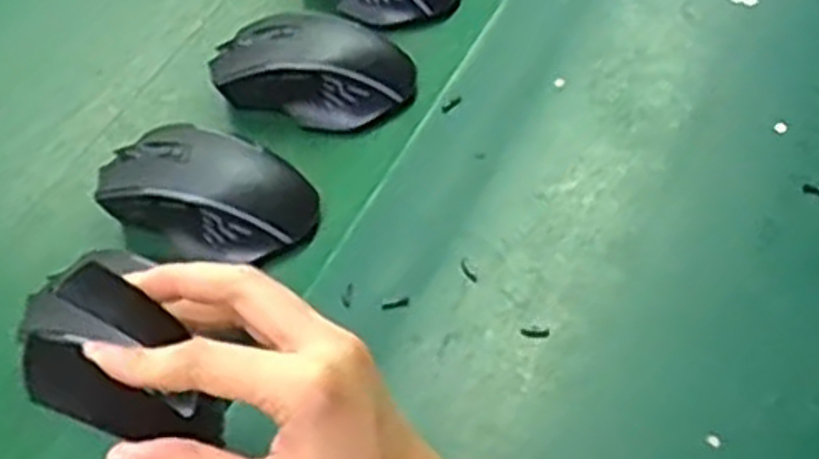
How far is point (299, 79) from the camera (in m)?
0.57
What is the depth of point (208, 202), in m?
0.52
